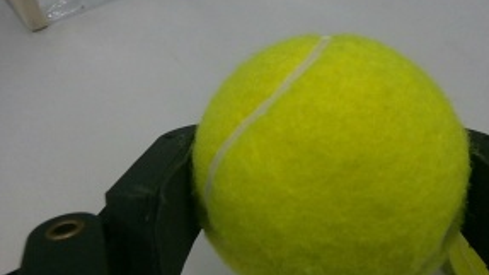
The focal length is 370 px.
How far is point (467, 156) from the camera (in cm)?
7.7
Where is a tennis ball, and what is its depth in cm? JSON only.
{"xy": [331, 146], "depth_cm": 6.6}
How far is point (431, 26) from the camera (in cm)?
27.5
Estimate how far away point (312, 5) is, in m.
0.276
